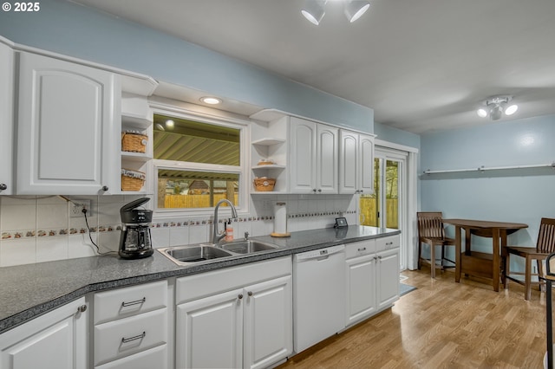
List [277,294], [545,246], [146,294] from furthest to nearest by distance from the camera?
[545,246]
[277,294]
[146,294]

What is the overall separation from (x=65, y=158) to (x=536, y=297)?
5.11m

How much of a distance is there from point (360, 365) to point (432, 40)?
100 inches

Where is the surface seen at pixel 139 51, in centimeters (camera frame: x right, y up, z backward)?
(-95, 92, -182)

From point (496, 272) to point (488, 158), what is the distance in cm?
178

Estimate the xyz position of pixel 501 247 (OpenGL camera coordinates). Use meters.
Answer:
(3.23, -0.90, -3.80)

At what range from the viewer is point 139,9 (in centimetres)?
168

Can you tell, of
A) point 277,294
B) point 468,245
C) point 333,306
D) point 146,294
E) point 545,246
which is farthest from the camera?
point 468,245

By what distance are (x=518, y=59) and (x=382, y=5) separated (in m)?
1.53

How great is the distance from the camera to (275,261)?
1943 millimetres

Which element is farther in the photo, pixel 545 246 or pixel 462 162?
pixel 462 162

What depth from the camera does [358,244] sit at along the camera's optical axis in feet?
8.42

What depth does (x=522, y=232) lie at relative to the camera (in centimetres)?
390

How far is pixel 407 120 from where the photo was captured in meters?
4.09

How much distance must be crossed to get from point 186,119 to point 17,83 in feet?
3.54

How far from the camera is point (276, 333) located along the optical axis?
193 centimetres

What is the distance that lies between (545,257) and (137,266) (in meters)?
4.53

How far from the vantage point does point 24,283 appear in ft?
4.12

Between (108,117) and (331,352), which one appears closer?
(108,117)

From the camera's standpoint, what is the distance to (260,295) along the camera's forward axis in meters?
1.85

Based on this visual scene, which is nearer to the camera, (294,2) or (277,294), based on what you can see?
(294,2)

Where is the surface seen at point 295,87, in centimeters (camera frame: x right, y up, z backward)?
(18, 101, -273)

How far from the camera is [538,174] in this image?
3783 mm
